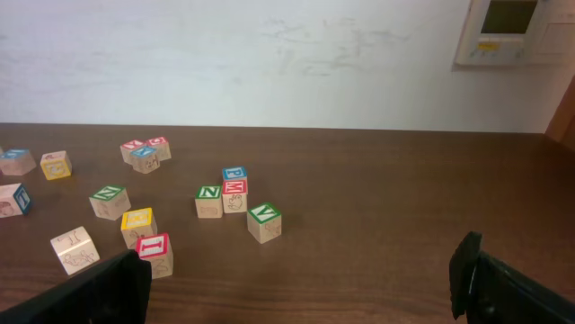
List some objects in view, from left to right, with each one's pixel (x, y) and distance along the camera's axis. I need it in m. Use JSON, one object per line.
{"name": "wooden letter block", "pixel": [13, 162], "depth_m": 0.436}
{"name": "wooden letter block", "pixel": [57, 165], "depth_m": 0.434}
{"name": "wooden letter block", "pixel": [75, 250], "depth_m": 0.285}
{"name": "wooden letter block", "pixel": [110, 202], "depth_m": 0.354}
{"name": "wooden letter block", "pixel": [126, 148], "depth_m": 0.467}
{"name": "wooden letter block", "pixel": [137, 224], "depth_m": 0.312}
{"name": "wooden letter block", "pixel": [145, 159], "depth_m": 0.452}
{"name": "wooden letter block", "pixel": [161, 144], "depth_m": 0.483}
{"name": "wooden letter block", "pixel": [208, 202], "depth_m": 0.361}
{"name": "wooden letter block", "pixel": [234, 193], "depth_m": 0.370}
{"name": "wooden letter block", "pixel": [236, 173], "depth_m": 0.408}
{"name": "wooden letter block", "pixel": [264, 220], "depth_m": 0.323}
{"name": "white wall control panel", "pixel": [495, 32], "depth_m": 0.543}

